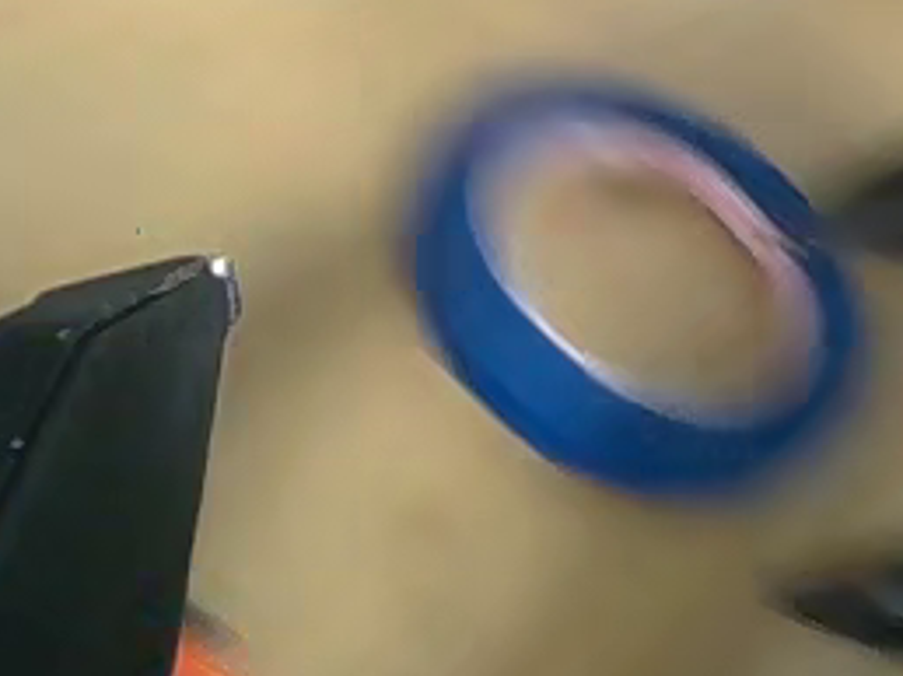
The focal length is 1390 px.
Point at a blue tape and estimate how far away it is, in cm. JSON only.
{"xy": [635, 443], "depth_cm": 29.0}
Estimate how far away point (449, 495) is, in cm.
26.6
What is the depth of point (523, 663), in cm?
25.0
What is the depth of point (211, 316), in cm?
10.4
